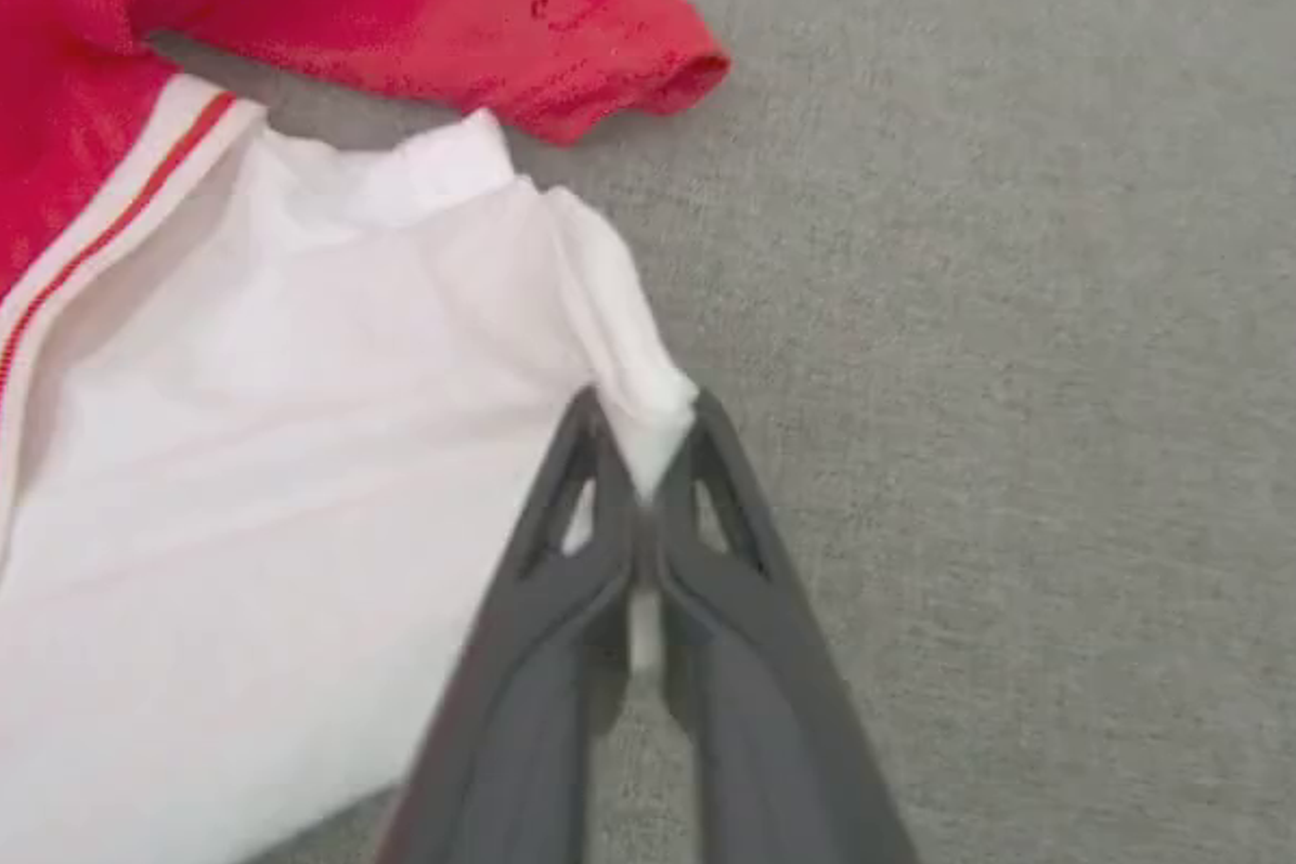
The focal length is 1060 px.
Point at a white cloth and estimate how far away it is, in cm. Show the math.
Location: (300, 386)
Opposite edges: (16, 500), (361, 793)
Apparent size = sqrt((361 - 16)^2 + (793 - 500)^2) = 453 px
True size ≈ 7.0 cm
Depth = focal length * true size / apparent size = 1060 * 7.0 / 453 = 16.4 cm
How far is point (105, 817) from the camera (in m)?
0.14
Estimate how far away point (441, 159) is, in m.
0.20
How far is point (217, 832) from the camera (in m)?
0.14
